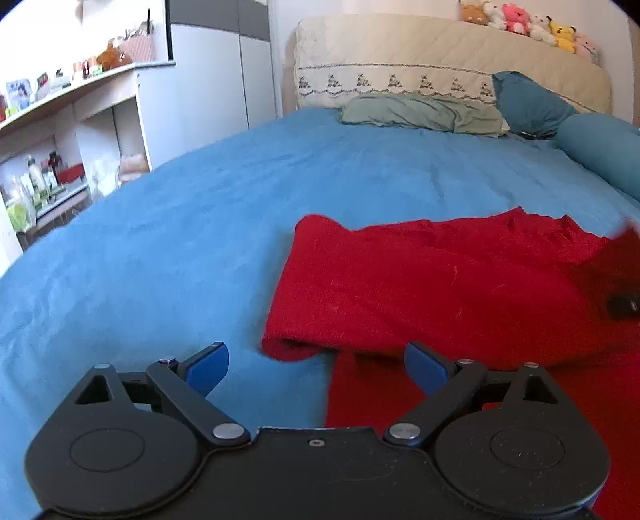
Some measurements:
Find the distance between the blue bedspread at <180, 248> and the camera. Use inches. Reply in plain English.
It's roughly 10.9in from the lens.
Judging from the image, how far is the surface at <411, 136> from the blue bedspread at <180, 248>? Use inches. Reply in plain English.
About 29.9in, straight-line.
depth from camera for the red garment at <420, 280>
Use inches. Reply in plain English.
The depth is 7.8in.
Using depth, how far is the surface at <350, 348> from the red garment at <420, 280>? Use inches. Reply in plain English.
~3.0in
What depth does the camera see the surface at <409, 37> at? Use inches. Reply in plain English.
About 40.8in.
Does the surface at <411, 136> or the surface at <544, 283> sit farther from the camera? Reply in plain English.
The surface at <411, 136> is the more distant one.
